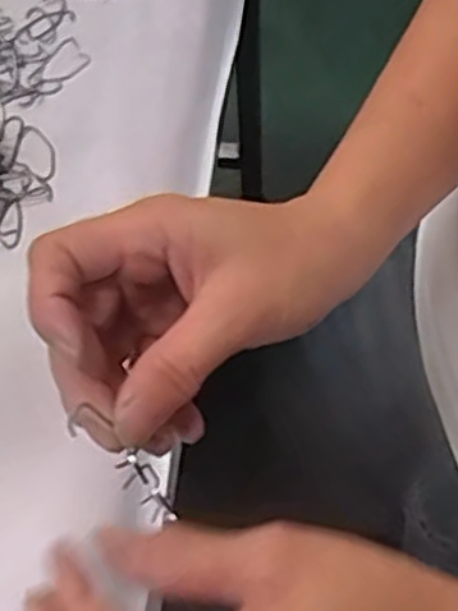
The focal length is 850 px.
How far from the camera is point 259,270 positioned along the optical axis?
0.280 metres

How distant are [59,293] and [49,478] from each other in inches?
6.25

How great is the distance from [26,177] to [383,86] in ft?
0.707

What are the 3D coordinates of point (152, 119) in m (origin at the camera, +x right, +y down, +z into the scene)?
(-0.045, -0.111, 0.493)

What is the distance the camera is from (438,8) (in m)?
0.369

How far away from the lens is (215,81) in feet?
1.643

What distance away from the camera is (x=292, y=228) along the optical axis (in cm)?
29.6

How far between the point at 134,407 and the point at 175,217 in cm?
6.4

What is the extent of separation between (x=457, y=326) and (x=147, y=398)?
0.603 ft

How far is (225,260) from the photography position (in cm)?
27.8

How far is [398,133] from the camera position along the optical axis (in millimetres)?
332

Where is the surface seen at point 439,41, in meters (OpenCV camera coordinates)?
(0.091, -0.114, 0.356)

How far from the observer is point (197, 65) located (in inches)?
20.05

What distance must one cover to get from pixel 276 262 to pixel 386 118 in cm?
9.6

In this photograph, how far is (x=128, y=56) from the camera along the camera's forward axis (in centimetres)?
51.3

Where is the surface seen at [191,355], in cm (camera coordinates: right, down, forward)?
(-1.2, 1.5, 27.2)

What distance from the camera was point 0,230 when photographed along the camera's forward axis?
459mm
